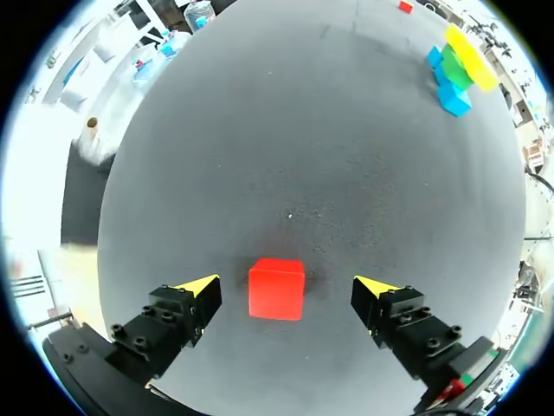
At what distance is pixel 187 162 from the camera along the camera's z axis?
0.423 ft

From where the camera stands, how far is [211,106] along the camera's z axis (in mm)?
131

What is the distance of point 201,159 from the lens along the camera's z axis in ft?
0.422

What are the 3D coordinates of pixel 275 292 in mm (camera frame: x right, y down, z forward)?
(-5, 44, 92)

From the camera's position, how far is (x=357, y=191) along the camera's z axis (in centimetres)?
12.3

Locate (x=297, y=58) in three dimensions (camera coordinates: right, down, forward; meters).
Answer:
(0.012, -0.149, 0.131)

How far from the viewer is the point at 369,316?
0.076 meters

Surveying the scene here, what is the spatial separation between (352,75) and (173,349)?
22.6cm

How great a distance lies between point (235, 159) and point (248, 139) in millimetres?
18

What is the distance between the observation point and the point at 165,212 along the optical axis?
12.7cm

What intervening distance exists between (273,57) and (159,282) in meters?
0.236

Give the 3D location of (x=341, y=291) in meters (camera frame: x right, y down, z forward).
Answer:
(0.041, 0.058, 0.119)

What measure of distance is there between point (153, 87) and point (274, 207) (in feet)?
0.692

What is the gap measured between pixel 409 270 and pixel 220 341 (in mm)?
169

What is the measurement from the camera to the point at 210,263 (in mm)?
124

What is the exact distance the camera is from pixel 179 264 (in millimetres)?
125

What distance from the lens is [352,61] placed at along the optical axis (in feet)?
0.423

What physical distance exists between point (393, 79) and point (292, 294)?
21.5cm
